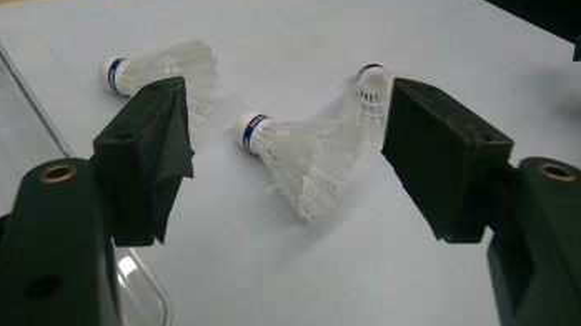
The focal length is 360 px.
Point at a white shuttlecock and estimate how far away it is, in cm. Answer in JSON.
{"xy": [307, 150], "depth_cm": 18.6}
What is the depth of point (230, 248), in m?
0.20
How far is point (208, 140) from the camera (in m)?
0.25
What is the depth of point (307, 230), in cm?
21.2
